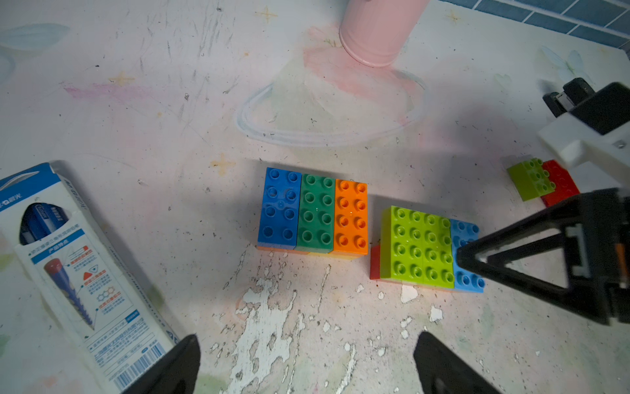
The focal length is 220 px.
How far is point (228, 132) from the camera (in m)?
0.24
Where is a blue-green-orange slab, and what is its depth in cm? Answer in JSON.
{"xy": [314, 212], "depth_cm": 19.5}
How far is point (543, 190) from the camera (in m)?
0.28
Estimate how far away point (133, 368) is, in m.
0.16
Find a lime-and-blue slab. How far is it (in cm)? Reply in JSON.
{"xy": [419, 249], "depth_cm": 20.1}
